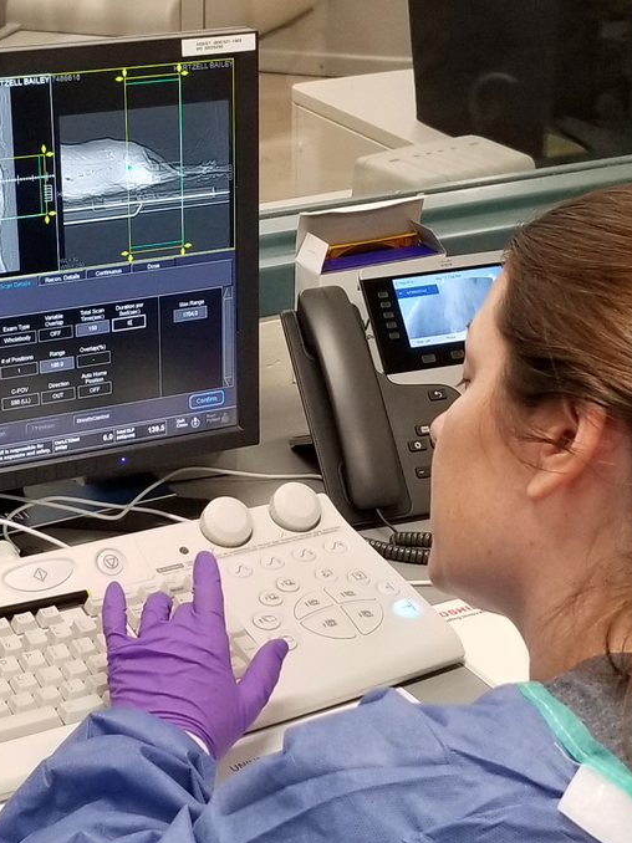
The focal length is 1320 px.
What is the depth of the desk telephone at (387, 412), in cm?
137.4
